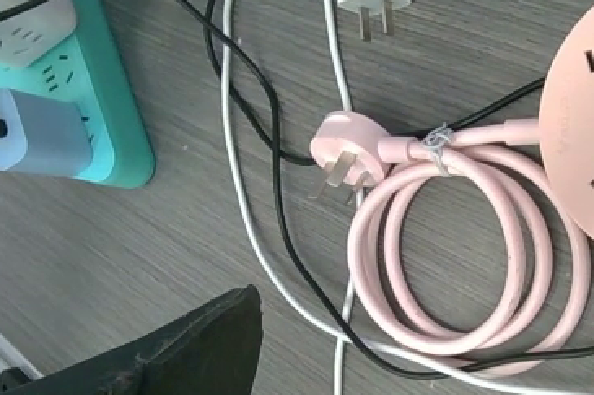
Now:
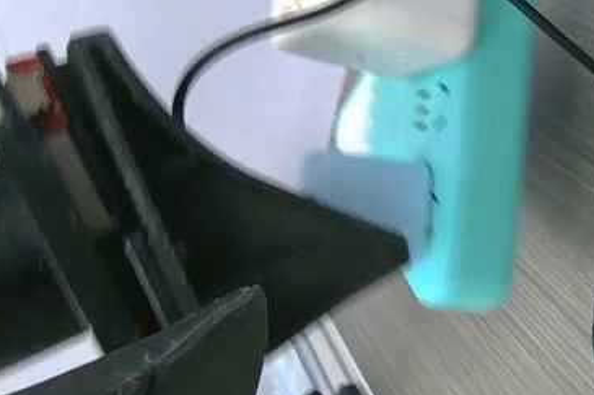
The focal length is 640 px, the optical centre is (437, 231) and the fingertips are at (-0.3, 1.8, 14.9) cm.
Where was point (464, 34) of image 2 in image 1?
[72, 18]
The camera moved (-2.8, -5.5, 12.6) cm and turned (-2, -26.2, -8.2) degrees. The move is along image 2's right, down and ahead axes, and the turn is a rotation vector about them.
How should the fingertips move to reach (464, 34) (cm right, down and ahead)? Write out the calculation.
Same point in image 1: (72, 18)
Lens distortion: too large to triangulate
Depth by eye: about 21.8 cm
Right of the camera = (x - centre x) * depth / focal length = (464 - 437) * 21.8 / 640 = 0.9 cm
Down from the camera = (y - centre y) * depth / focal length = (34 - 231) * 21.8 / 640 = -6.7 cm
From the fingertips = (right, down, depth) - fingertips = (0.9, -6.7, 21.8) - (-0.3, 1.8, 14.9) = (1.2, -8.5, 6.9) cm
Would closing now pinch that exact spot? no
